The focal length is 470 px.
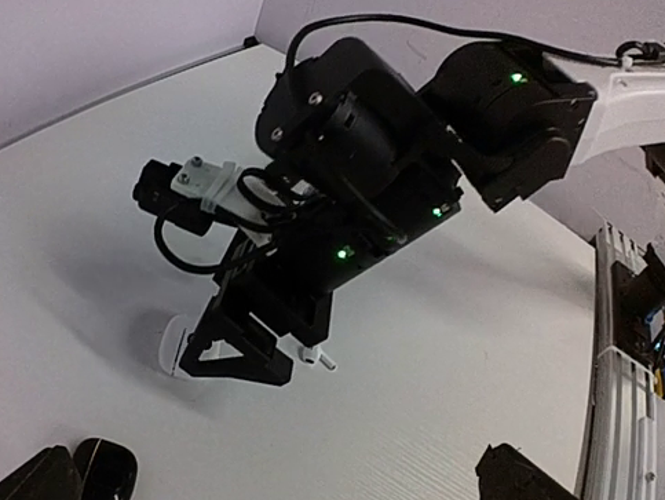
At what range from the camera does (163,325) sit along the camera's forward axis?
36.2 cm

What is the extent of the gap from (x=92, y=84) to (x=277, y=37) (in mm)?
410

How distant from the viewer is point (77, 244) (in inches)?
15.06

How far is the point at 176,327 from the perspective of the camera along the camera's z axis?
357mm

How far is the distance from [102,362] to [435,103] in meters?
0.294

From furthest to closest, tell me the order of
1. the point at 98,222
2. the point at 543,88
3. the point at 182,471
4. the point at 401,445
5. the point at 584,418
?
the point at 584,418, the point at 98,222, the point at 401,445, the point at 182,471, the point at 543,88

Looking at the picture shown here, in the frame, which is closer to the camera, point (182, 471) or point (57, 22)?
point (182, 471)

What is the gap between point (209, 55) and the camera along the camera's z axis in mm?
758

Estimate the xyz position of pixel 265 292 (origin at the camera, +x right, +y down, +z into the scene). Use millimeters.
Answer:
(-38, 24, 265)

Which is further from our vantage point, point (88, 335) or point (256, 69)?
point (256, 69)

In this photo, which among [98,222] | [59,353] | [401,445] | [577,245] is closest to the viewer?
[59,353]

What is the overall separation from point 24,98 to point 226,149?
0.259m

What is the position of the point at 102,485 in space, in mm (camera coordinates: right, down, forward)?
(-140, 150, 244)

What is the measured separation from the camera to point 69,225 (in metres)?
0.393

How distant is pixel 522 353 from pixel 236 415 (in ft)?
1.059

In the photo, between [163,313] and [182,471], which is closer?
[182,471]

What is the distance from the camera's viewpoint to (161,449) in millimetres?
293

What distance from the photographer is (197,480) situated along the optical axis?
0.945 ft

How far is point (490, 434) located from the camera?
15.70 inches

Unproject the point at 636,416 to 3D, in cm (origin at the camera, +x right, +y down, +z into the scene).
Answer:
(37.5, 20.0, 46.9)

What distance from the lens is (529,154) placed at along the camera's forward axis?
8.81 inches

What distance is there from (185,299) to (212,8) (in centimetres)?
53.1

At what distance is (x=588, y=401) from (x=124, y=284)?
20.02 inches
